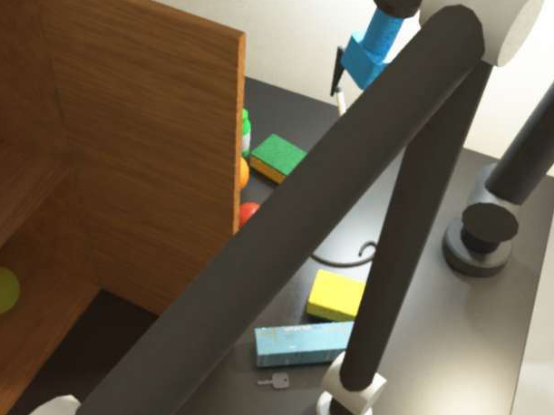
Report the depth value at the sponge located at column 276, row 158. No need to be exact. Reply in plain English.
Somewhere near 131 cm.
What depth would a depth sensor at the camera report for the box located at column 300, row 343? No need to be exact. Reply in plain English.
About 105 cm.
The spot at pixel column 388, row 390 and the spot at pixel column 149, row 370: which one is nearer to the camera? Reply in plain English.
The closer one is the spot at pixel column 149, row 370.
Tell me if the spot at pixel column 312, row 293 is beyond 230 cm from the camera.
no
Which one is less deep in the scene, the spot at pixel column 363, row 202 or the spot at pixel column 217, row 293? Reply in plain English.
Pretty sure it's the spot at pixel column 217, row 293.
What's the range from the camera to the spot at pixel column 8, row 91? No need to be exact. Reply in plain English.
Close to 85 cm.
